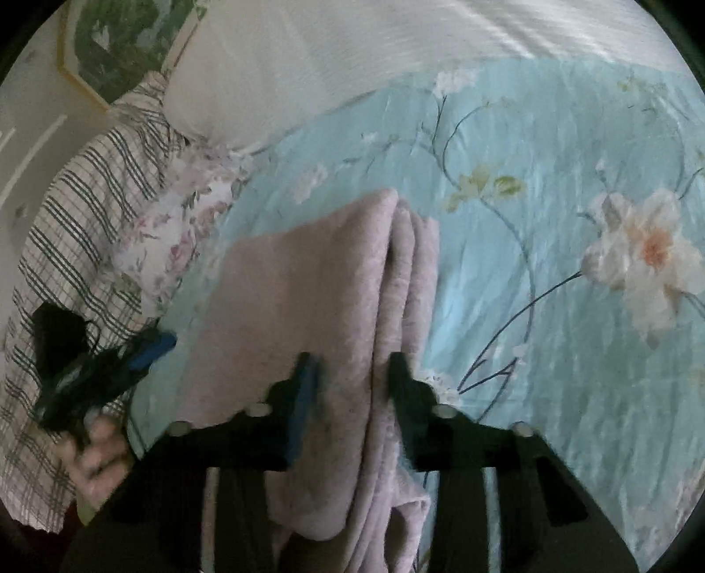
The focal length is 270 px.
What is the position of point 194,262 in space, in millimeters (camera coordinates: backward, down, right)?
(-513, -62, -336)

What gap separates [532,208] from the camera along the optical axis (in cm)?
16.0

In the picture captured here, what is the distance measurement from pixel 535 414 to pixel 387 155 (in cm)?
27.4

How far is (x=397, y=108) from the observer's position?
28.8cm

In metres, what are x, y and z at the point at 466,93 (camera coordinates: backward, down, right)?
(-0.231, -0.230, 0.135)

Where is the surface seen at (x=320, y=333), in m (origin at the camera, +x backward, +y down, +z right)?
(-0.140, 0.022, -0.016)

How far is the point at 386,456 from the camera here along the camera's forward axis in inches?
4.16

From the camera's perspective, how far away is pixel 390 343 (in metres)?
0.128

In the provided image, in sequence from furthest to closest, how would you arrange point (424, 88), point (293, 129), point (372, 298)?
point (293, 129) > point (424, 88) > point (372, 298)

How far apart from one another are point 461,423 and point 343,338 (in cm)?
6.8

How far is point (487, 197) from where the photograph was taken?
0.186m

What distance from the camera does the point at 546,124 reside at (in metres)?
0.164

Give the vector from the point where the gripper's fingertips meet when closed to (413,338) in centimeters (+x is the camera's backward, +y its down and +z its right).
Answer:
(-0.9, -1.2, 3.2)

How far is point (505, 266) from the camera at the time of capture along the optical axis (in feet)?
0.524

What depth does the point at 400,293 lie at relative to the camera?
141 mm

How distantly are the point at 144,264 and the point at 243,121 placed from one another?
1.269 feet

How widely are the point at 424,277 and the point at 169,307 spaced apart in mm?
546

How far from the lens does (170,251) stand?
1.662 ft

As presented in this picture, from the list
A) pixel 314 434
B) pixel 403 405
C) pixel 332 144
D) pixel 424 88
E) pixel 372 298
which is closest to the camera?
pixel 403 405

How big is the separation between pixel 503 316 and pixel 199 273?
0.498 metres

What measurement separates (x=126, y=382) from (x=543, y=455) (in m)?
0.335

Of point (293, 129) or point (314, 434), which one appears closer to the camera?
point (314, 434)

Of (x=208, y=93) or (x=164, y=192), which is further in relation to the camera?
(x=164, y=192)

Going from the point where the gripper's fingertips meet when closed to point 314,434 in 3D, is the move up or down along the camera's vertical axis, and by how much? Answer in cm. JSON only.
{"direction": "down", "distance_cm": 2.9}

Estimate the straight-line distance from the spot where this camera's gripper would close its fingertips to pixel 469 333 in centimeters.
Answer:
7.6

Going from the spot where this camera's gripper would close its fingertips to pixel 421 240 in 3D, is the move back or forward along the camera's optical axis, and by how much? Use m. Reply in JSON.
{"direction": "forward", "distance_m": 0.037}

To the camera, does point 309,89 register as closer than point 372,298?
No
